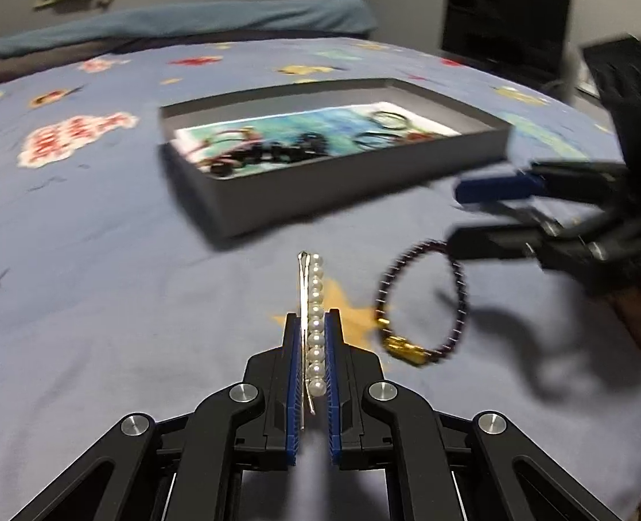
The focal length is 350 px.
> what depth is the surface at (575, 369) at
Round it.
approx. 14 cm
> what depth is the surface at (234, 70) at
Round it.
approx. 58 cm
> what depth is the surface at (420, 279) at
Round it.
approx. 18 cm
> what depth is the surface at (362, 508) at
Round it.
approx. 10 cm
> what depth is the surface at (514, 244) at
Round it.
approx. 13 cm
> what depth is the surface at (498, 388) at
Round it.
approx. 14 cm
